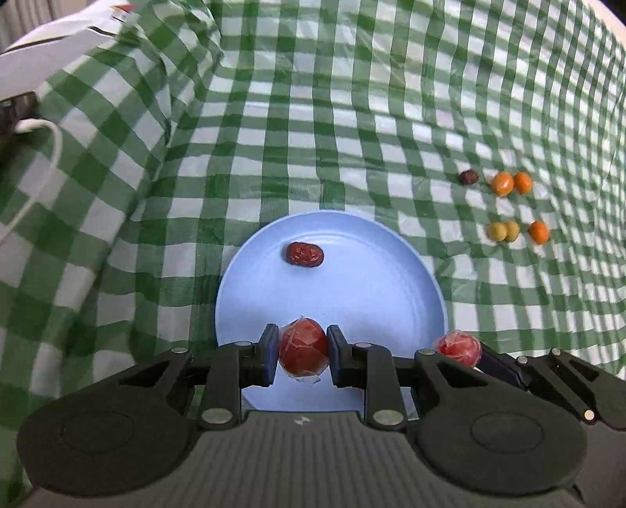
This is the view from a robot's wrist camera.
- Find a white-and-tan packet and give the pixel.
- not in this picture
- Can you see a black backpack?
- no
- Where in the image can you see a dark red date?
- column 304, row 254
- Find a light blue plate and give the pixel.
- column 376, row 281
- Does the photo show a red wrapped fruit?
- yes
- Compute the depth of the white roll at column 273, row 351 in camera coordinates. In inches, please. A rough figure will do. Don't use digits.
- no white roll visible
